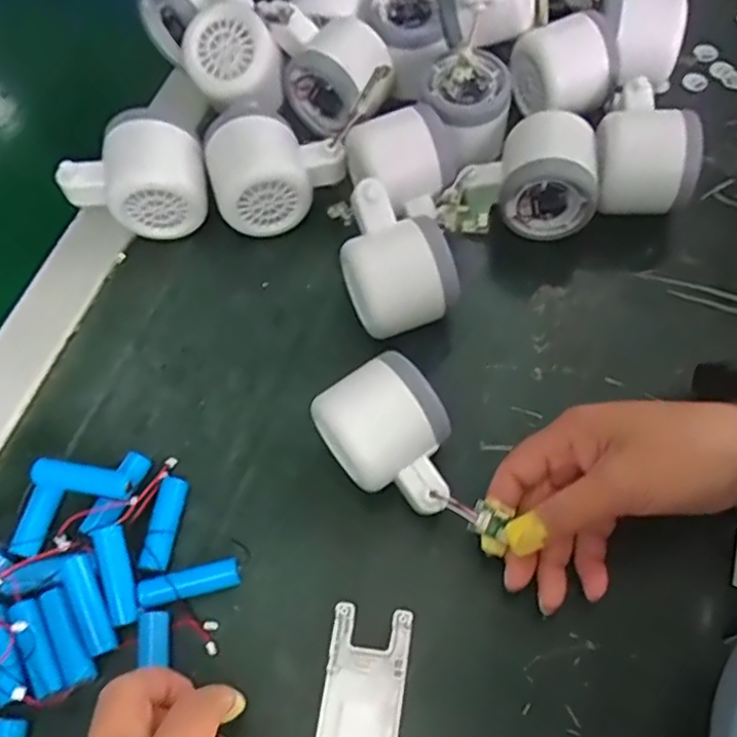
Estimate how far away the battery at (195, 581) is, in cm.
33.6
